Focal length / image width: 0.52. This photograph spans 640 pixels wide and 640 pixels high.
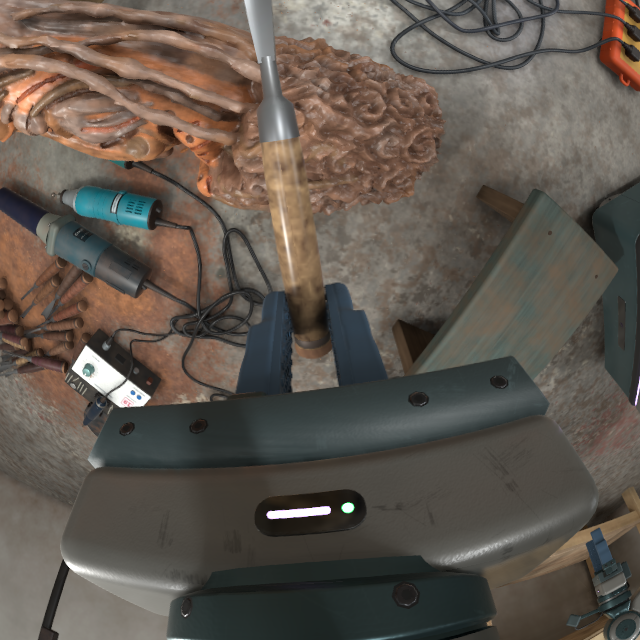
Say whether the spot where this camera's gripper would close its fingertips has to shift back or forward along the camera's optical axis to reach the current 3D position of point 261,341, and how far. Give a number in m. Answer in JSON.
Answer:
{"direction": "back", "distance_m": 0.043}

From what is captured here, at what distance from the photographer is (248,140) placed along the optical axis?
0.807ft

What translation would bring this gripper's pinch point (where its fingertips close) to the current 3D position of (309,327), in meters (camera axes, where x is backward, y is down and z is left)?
(0.011, 0.011, -0.001)

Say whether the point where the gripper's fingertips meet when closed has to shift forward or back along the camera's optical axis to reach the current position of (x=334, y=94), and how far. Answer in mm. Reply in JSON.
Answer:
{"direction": "forward", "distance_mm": 73}

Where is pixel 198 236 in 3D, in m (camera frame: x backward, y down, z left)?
(-0.494, -0.133, 0.193)

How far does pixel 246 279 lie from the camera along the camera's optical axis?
0.536m

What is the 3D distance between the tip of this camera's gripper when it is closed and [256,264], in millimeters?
372

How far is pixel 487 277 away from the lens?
1.171ft

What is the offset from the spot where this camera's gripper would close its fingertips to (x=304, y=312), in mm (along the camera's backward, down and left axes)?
(16, 4, 1)

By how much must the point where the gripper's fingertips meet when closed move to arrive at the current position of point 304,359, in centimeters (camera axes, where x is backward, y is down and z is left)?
(-46.1, 8.2, 2.3)

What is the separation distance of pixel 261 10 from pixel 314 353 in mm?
151

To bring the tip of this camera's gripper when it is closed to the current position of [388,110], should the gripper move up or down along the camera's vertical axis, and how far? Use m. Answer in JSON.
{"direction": "up", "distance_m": 0.186}

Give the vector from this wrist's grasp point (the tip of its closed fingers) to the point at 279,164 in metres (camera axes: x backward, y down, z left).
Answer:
(0.052, -0.049, 0.009)

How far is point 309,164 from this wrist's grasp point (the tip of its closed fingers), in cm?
16.9

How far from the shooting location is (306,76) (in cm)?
22.9

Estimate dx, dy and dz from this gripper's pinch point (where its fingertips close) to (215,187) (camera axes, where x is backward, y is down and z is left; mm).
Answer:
(-152, -130, 103)

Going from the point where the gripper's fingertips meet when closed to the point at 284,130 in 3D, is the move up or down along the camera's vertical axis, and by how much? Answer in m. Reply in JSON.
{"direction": "up", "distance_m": 0.060}

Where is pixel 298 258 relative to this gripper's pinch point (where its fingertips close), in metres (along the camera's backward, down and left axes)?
(0.031, -0.017, 0.003)
